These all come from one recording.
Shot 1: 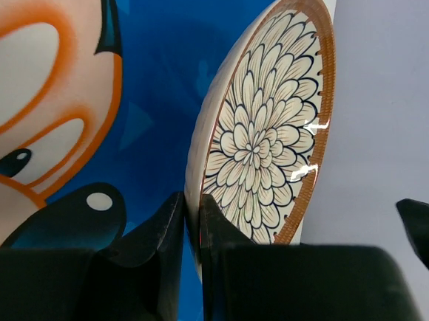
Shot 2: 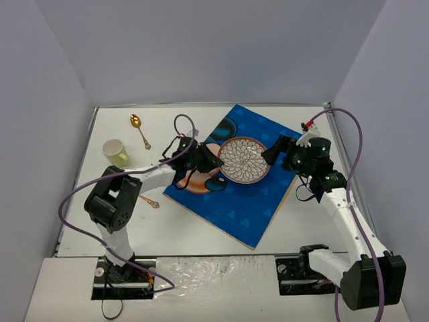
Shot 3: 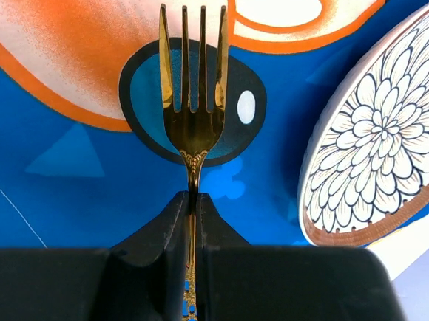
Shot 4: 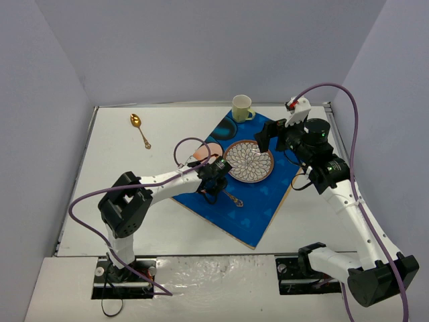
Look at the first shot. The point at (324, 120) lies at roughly 27.1cm from the camera.
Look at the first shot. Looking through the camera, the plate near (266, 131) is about 23.2cm away.
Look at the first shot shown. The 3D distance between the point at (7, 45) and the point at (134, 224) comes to 14.6cm.
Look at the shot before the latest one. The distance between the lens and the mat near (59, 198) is 14.3cm.
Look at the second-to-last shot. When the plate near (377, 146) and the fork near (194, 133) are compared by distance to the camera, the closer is the fork.
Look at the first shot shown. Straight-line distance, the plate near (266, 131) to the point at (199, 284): 20.2cm.
